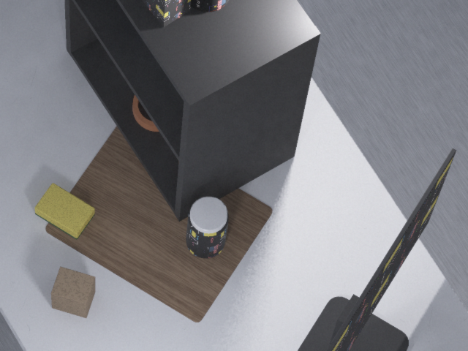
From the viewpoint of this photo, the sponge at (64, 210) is 400 centimeters away.
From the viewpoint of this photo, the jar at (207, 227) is 388 centimeters away.
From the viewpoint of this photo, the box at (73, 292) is 389 centimeters away.
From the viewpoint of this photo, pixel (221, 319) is 397 centimeters away.
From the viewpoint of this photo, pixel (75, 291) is 389 centimeters away.
